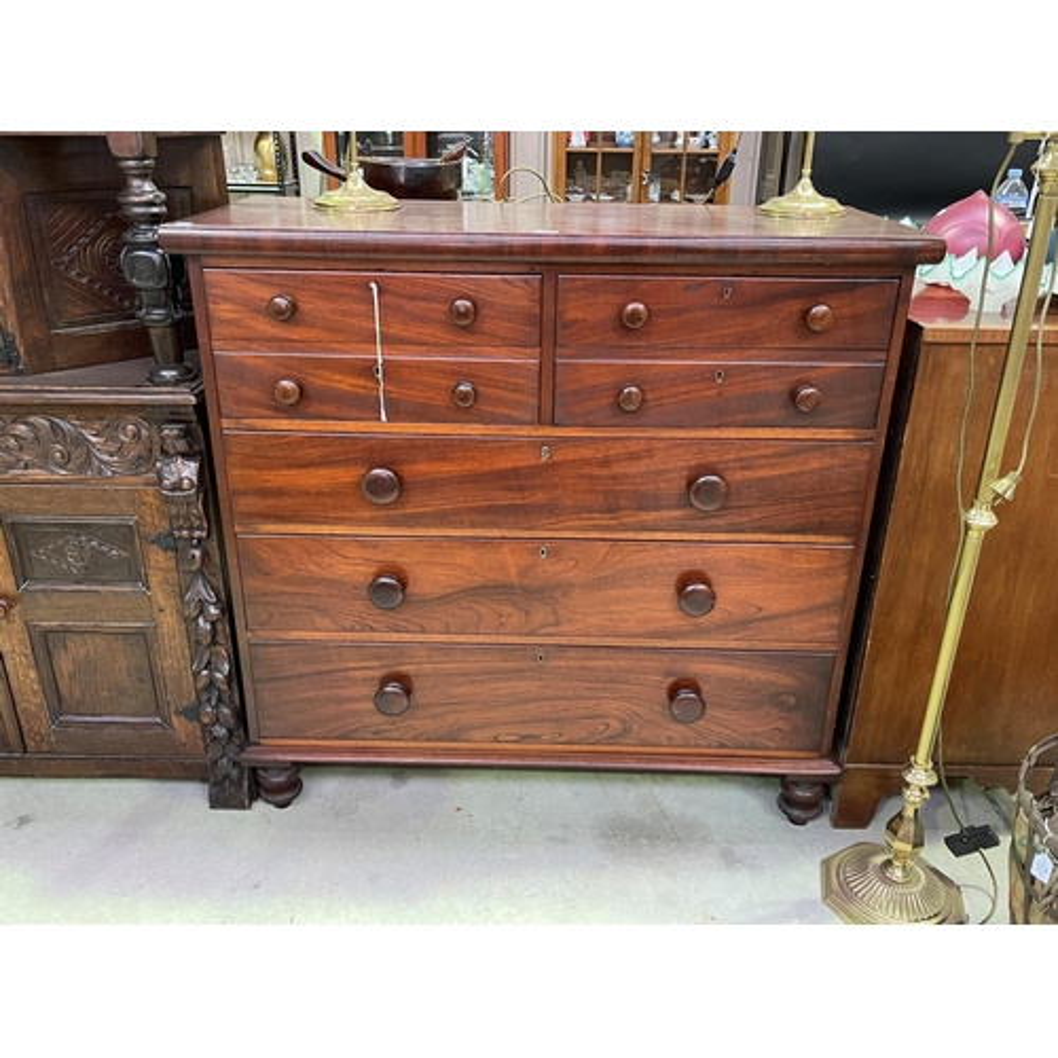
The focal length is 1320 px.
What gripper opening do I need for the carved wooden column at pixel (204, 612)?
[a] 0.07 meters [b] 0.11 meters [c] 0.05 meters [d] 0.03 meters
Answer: a
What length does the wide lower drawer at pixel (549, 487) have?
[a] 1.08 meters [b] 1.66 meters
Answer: a
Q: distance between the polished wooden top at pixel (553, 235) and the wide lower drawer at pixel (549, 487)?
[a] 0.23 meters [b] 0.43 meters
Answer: b
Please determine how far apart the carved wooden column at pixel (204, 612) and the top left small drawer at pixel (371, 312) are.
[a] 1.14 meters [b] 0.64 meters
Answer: b
